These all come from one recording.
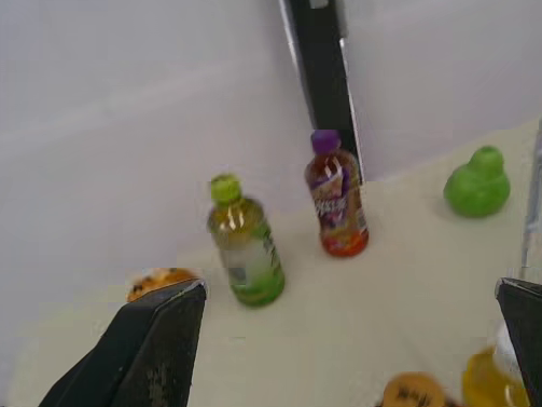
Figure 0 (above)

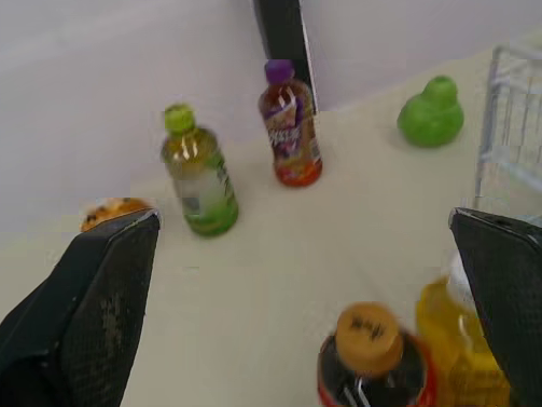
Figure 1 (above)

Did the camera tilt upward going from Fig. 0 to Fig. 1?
no
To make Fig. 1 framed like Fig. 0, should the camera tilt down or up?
up
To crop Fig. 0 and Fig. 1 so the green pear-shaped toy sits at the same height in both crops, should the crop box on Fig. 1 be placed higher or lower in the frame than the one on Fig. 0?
higher
